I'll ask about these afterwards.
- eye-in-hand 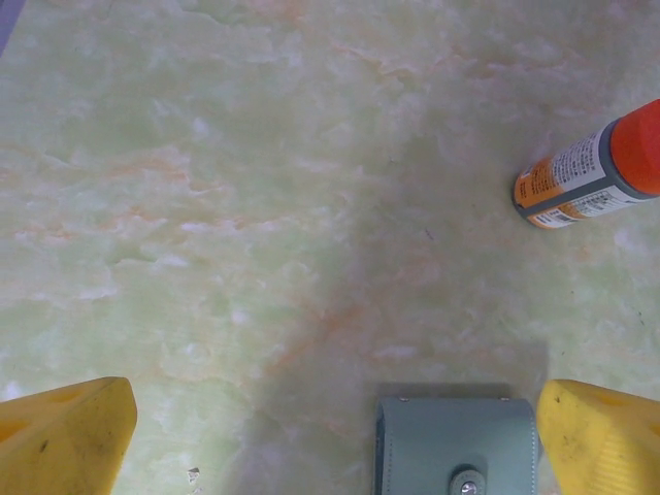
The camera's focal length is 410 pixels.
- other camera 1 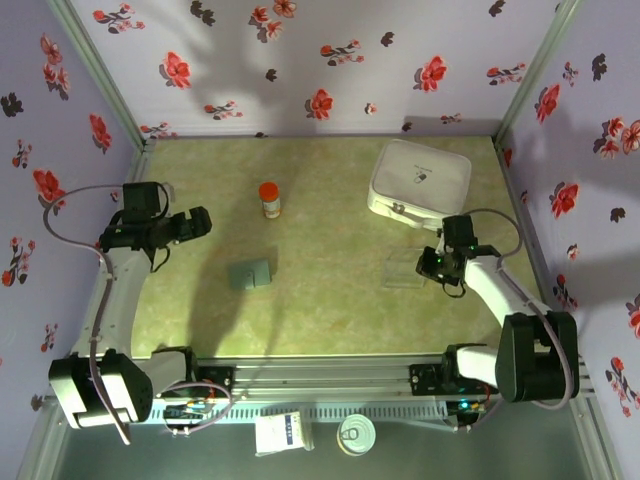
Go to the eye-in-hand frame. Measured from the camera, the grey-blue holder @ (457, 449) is 0.25 m away.
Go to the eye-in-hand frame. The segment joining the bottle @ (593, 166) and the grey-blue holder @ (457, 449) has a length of 0.19 m.
